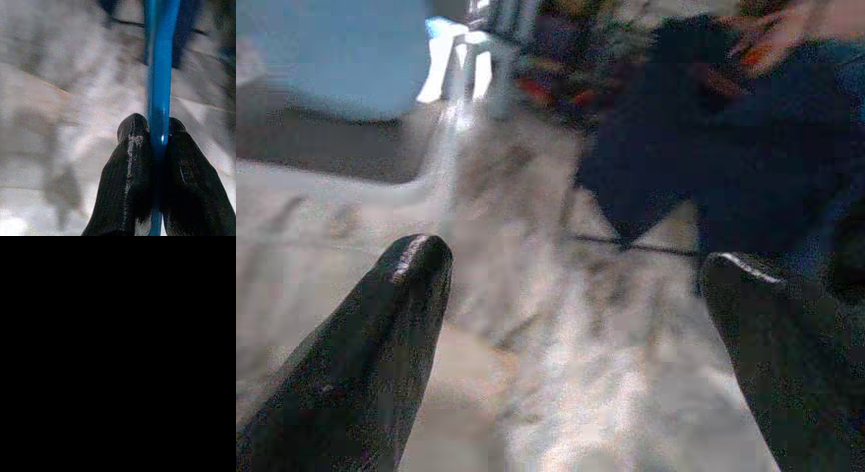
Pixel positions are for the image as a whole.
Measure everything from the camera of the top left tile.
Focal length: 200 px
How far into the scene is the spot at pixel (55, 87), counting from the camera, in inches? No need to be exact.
34 inches
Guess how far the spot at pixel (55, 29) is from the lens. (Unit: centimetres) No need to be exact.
95 centimetres
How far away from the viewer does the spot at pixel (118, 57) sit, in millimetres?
918 millimetres
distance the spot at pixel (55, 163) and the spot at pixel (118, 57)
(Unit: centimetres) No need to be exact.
53 centimetres
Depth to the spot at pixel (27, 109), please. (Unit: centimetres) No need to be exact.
84 centimetres
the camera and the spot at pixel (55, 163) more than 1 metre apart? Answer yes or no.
no
